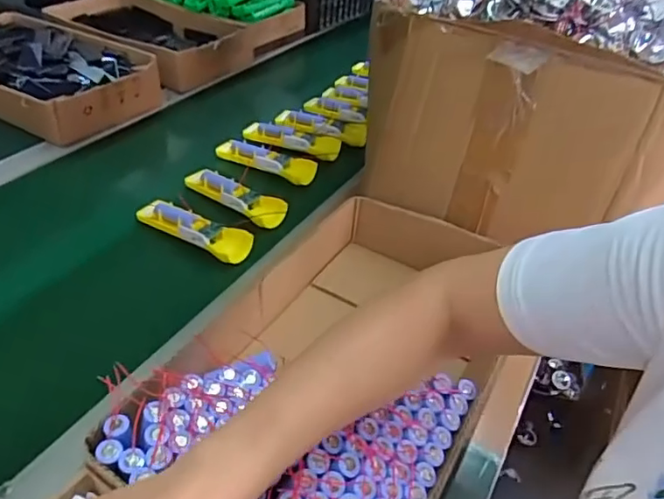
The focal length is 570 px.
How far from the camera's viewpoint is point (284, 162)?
32.92 inches

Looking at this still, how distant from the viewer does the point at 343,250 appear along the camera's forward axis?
0.706m

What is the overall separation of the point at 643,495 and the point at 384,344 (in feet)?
0.579

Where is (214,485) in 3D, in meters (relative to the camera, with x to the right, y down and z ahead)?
(-0.068, 0.137, 0.329)

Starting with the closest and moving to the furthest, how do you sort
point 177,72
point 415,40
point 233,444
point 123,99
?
point 233,444 → point 415,40 → point 123,99 → point 177,72

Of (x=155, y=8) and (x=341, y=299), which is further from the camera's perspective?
(x=155, y=8)

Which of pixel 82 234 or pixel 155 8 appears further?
pixel 155 8

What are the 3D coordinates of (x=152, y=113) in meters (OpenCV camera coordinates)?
(-0.305, -0.231, 0.963)

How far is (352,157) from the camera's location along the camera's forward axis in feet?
2.988

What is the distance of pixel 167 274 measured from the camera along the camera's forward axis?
74.2 cm

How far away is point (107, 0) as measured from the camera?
3.945ft

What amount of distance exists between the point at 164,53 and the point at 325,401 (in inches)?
30.63

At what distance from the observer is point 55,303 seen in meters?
0.715

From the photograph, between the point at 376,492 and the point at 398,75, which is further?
the point at 398,75

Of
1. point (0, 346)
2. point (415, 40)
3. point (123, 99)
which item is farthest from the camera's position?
point (123, 99)

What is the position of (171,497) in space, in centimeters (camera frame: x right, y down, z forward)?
(-9.0, 13.9, 31.7)

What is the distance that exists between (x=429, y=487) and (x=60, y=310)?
52.3 centimetres

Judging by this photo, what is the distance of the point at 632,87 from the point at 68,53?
2.748 feet

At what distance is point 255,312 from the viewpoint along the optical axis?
0.634 meters

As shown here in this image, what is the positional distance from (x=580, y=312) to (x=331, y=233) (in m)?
0.392

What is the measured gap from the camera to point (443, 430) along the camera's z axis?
17.87 inches

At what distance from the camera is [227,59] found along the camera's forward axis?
1076 millimetres

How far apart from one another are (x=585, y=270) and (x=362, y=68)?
2.963ft
